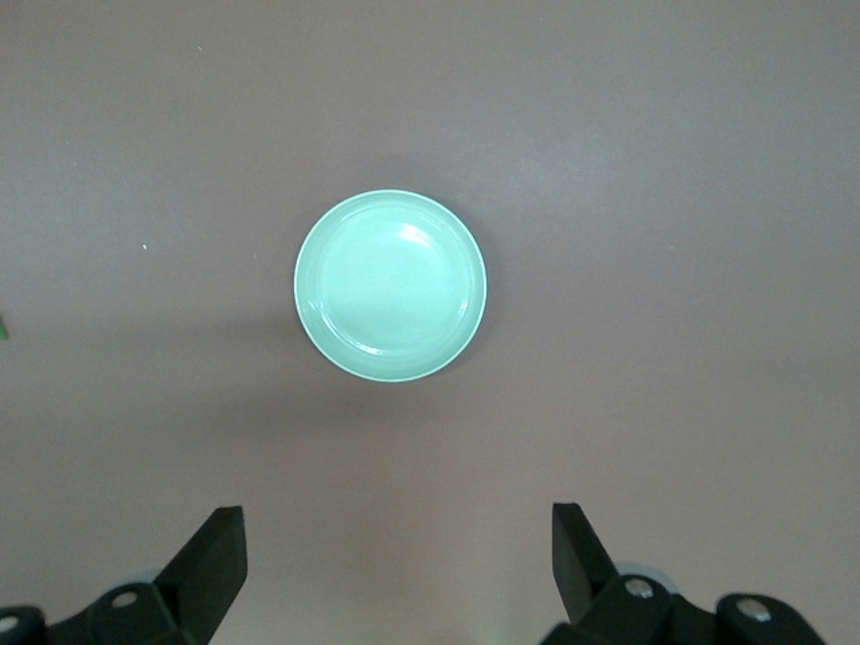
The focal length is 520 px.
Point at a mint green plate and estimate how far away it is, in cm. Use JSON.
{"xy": [390, 285], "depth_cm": 55.5}
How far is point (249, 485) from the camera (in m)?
0.60
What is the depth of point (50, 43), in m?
0.52
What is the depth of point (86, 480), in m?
0.60
